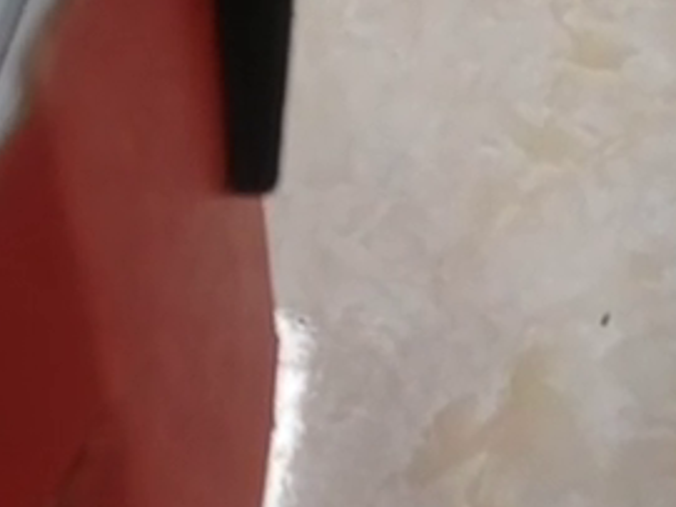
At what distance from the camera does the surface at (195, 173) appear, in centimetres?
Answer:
12.3
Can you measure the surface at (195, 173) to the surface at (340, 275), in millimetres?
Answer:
238
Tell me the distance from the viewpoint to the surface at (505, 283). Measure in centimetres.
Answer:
34.7
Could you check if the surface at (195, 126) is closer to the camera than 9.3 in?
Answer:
yes
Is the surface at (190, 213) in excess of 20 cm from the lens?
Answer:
no
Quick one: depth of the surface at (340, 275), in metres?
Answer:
0.361
